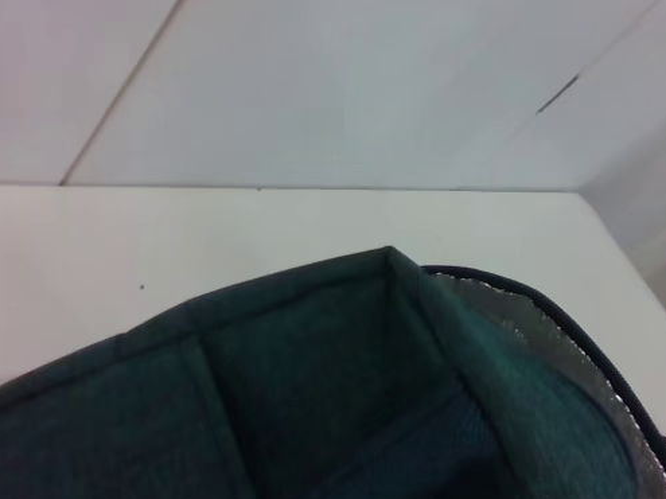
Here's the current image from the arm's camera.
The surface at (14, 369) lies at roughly 36.1 cm from the camera.
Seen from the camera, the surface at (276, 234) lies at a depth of 53.1 cm.
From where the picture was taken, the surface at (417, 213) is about 66.3 cm away.
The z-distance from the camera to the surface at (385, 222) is 62.5 cm.
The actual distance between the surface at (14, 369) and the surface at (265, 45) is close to 19.7 cm.
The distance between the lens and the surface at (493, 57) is 54.2 cm.
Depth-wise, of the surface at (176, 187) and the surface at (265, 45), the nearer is the surface at (265, 45).
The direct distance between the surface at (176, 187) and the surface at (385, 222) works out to 18.4 cm.
